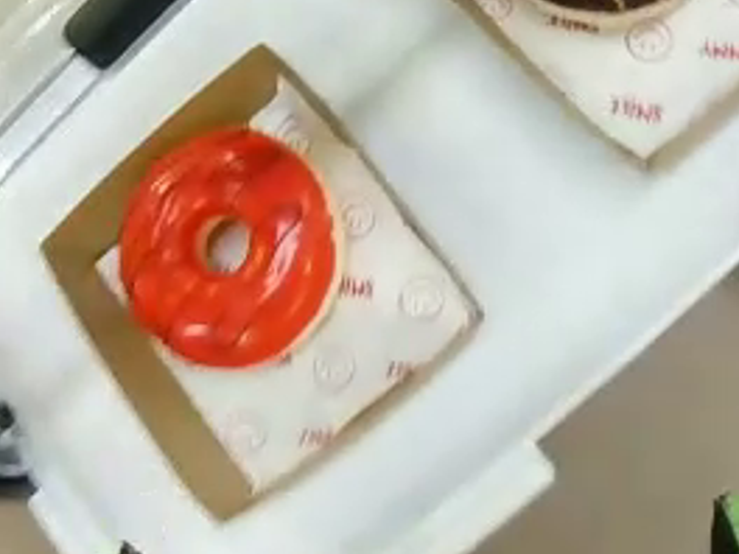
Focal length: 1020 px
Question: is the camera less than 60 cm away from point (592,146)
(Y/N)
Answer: Y

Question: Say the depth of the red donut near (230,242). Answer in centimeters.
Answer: 39.3 cm

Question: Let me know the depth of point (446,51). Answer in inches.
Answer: 15.4 in

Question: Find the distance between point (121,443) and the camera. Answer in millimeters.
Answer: 415 mm

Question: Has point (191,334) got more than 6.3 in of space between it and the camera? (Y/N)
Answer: Y

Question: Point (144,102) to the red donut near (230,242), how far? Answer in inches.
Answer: 3.3 in

